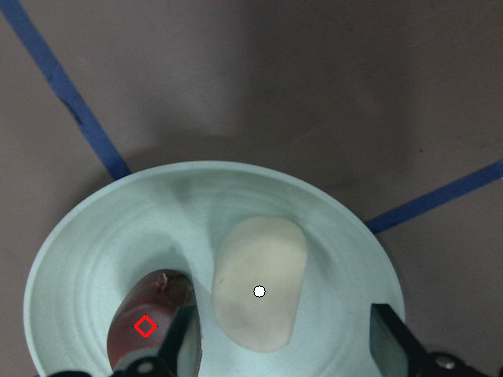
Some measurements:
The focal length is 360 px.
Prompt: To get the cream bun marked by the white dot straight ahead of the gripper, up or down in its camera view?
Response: up

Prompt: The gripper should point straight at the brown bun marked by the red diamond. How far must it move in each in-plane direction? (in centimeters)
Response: left by 6.3 cm, down by 0.8 cm

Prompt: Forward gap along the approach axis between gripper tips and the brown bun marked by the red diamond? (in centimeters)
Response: 1.0 cm

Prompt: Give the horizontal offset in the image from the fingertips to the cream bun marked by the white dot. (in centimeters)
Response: left by 1.0 cm

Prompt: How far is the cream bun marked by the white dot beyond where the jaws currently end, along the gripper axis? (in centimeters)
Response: 0.6 cm

